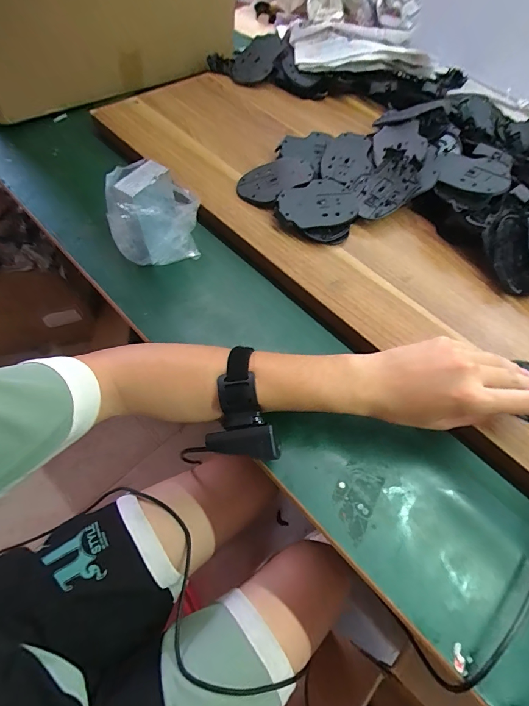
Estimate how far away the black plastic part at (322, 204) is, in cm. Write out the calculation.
Edge pixels: (277, 207), (358, 200)
Real size ~ 11.0 cm
Size in the image = sqrt((358 - 277)**2 + (207 - 200)**2) = 81 px
Focal length ~ 350 px
Depth = focal length * real size / size in the image = 350 * 11.0 / 81 = 47.5 cm
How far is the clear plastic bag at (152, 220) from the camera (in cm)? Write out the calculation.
Edge pixels: (150, 159), (150, 266)
Real size ~ 12.8 cm
Size in the image = 266 - 159 = 107 px
Depth = focal length * real size / size in the image = 350 * 12.8 / 107 = 41.9 cm
